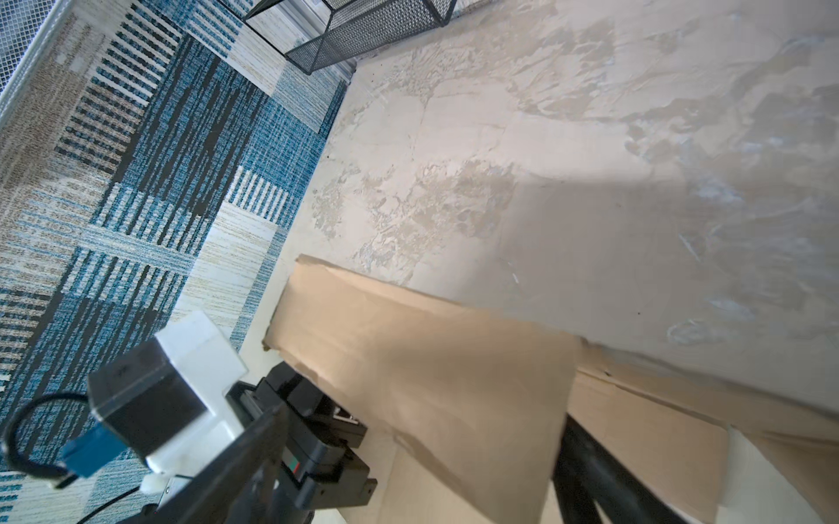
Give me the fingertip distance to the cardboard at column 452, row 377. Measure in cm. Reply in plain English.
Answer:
Straight-line range from the fingertips to the cardboard at column 452, row 377: 2.0 cm.
